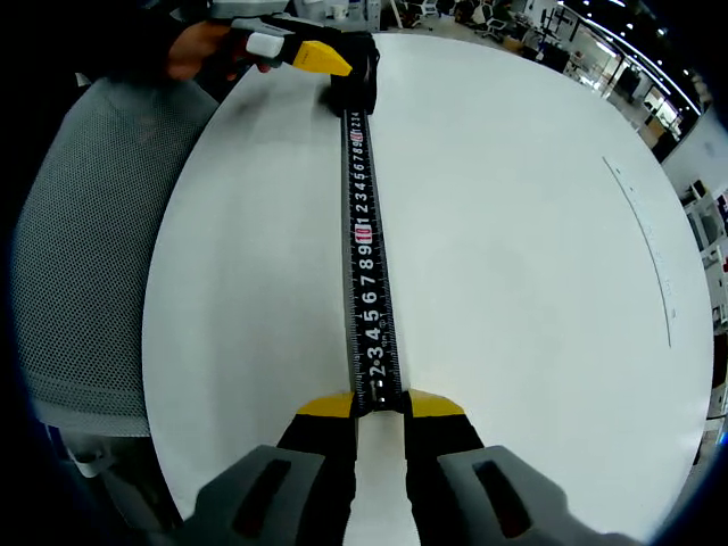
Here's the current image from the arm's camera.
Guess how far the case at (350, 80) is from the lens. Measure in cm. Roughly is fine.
17 cm
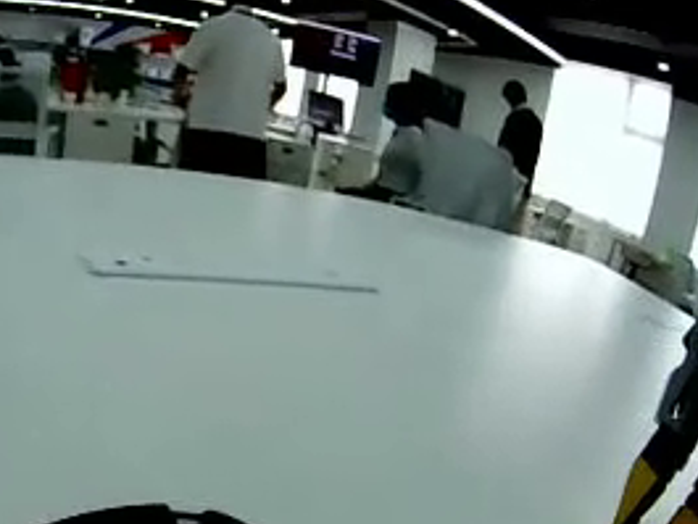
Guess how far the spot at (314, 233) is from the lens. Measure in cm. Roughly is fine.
70 cm
